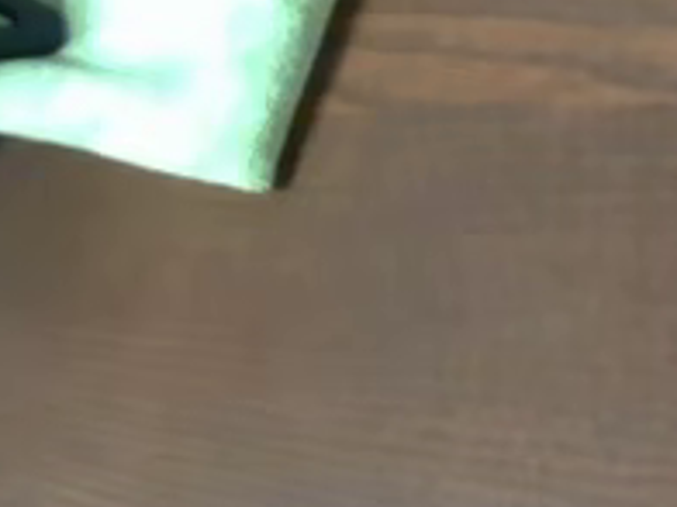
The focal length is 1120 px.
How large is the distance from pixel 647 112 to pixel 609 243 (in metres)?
0.039

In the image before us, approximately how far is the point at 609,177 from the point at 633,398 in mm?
63

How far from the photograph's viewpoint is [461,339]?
0.300m

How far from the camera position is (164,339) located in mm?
356

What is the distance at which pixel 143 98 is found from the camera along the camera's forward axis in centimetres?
36.5

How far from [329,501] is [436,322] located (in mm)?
57

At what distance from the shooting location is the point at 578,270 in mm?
290

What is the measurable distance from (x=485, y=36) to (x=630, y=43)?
0.047 meters

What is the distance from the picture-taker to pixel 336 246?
0.336 metres

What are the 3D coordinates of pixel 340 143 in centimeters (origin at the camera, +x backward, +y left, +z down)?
(-35.3, -0.2, -3.3)

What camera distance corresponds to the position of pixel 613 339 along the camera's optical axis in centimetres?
27.7

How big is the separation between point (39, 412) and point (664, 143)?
0.703 ft

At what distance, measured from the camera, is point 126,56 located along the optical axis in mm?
377

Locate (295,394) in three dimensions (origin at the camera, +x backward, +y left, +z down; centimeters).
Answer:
(-32.1, 1.1, 4.1)

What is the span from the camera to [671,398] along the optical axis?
26.1 centimetres

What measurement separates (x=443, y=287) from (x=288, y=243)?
0.191 ft

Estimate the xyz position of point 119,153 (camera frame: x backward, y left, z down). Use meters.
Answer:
(-0.371, 0.068, -0.031)

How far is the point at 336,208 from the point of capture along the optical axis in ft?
1.123
